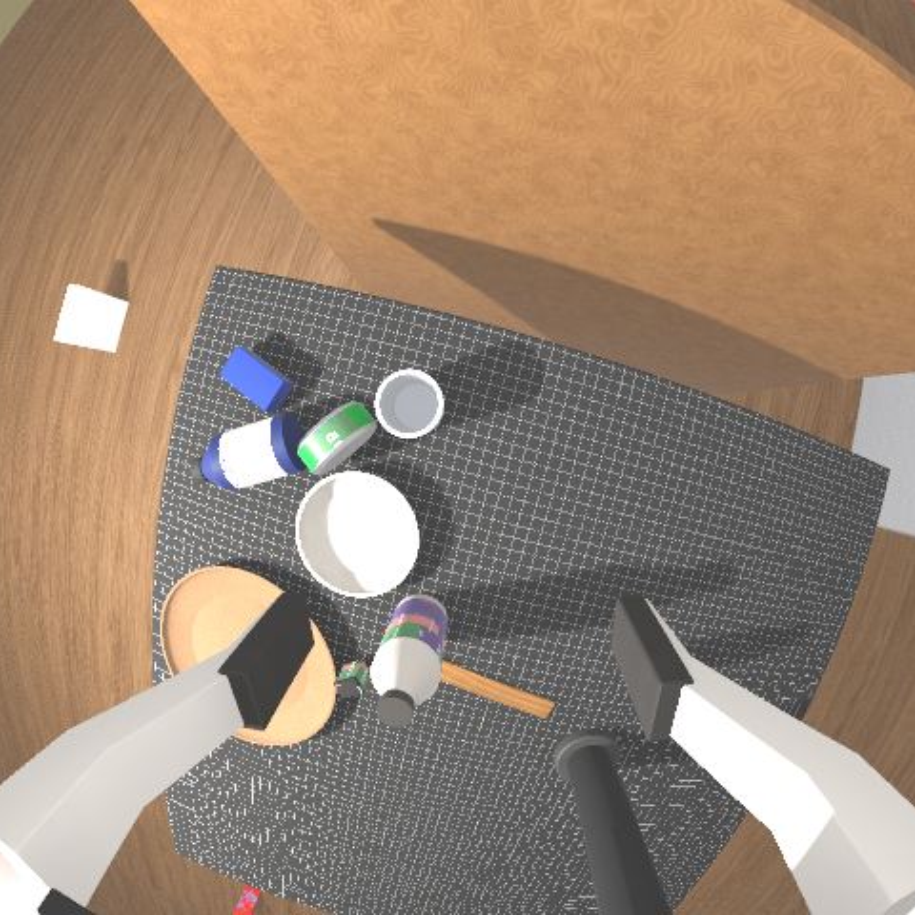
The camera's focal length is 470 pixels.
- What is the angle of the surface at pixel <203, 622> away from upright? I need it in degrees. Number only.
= 89
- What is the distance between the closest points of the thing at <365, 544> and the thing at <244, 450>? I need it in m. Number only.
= 0.020
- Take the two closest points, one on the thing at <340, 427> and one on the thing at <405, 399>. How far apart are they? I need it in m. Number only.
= 0.009
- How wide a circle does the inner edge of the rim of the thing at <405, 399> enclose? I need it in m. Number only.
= 0.058
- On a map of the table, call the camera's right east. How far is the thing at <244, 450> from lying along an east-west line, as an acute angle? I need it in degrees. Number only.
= 14
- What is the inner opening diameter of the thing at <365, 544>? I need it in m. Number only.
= 0.133
